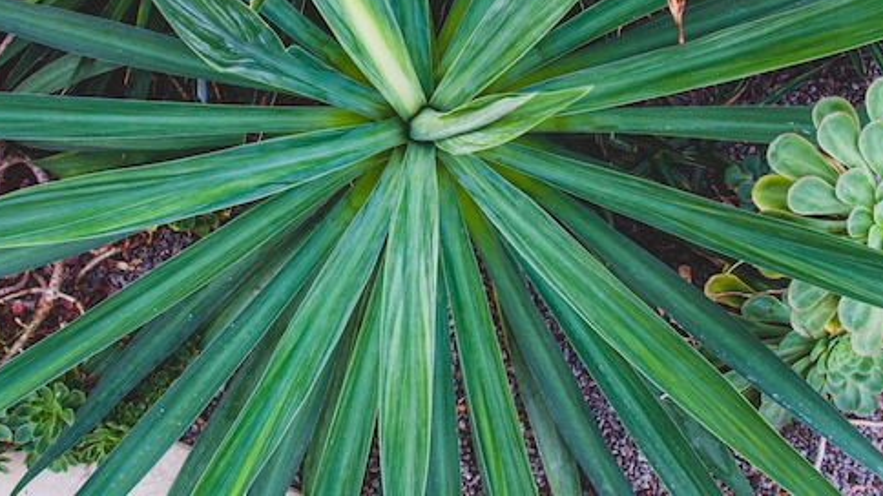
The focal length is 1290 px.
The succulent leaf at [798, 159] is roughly 2.9 cm across.
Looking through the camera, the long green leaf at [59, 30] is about 97.7 cm away.
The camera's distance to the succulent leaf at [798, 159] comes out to 92.7 cm.
